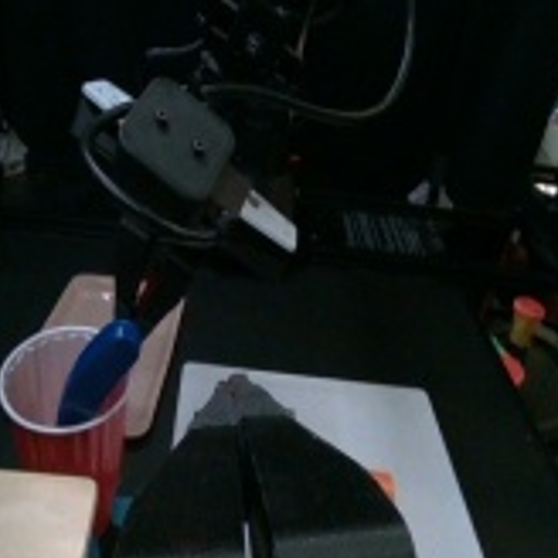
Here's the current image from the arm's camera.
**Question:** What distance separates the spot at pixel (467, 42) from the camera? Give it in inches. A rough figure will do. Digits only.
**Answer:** 32

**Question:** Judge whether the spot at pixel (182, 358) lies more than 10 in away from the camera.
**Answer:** Yes

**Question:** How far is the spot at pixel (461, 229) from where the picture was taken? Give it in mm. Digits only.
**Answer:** 891

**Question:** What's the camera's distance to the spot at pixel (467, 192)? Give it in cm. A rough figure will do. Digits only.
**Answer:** 88

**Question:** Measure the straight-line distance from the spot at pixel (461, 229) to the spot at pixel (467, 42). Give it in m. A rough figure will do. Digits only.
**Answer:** 0.21

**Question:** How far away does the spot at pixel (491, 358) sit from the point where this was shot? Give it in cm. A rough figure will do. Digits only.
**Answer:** 66

